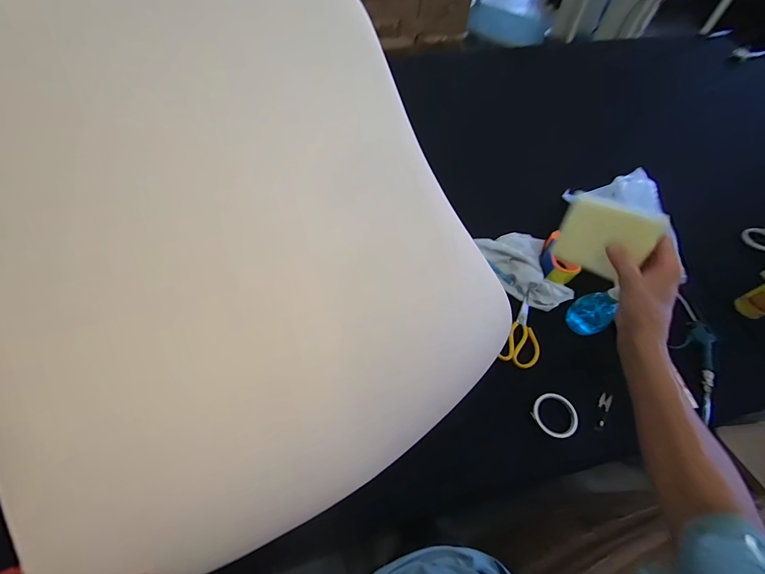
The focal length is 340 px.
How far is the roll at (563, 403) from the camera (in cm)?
75.2
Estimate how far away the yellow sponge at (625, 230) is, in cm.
48.2
